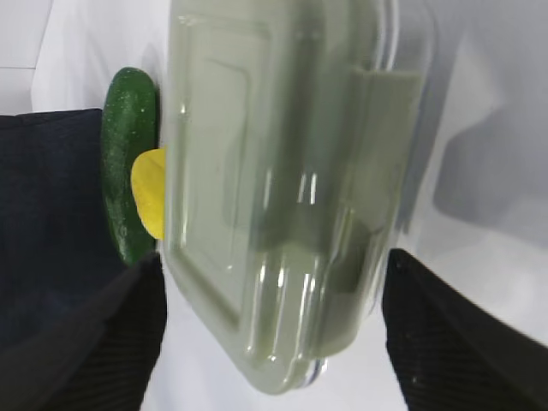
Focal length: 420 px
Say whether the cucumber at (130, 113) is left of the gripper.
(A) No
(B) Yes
(B)
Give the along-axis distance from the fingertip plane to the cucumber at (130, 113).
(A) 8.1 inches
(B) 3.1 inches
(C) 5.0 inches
(A)
